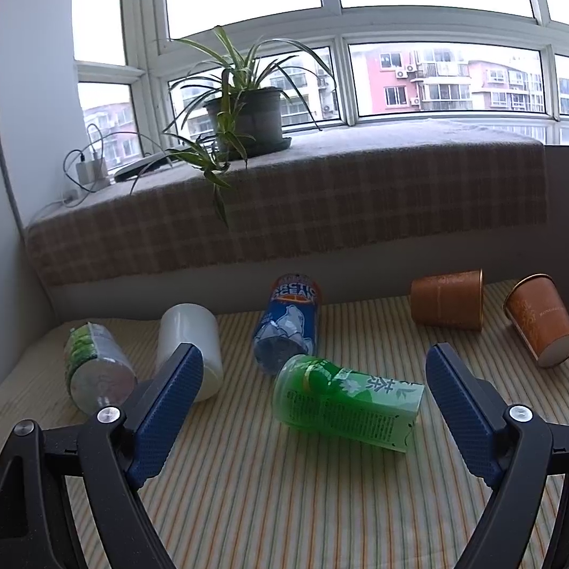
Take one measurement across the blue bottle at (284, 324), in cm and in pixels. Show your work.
Real size ~ 5.9 cm
Edges: (259, 322), (316, 327)
Size in the image = sqrt((316 - 259)**2 + (327 - 322)**2) = 57 px
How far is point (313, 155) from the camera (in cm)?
41.8
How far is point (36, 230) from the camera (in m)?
0.444
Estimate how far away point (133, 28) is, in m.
0.832
